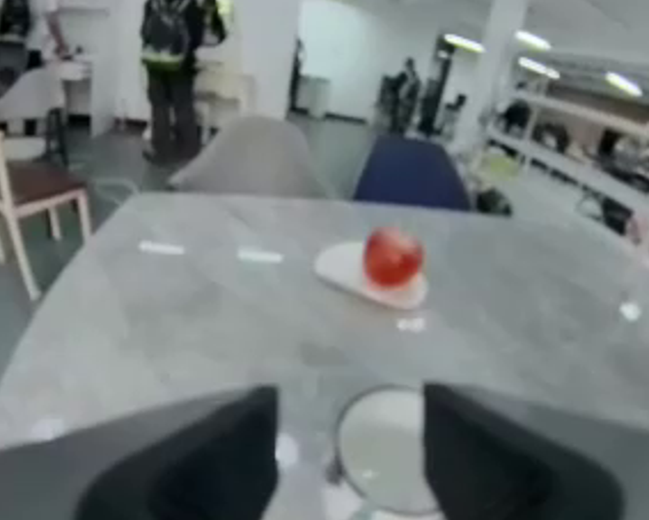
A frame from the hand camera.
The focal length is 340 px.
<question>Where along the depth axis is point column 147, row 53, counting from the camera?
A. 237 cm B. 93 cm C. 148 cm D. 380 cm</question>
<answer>A. 237 cm</answer>
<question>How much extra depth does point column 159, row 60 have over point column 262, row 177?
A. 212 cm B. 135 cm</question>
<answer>B. 135 cm</answer>
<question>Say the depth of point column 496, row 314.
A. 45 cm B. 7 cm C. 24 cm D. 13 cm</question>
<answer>A. 45 cm</answer>
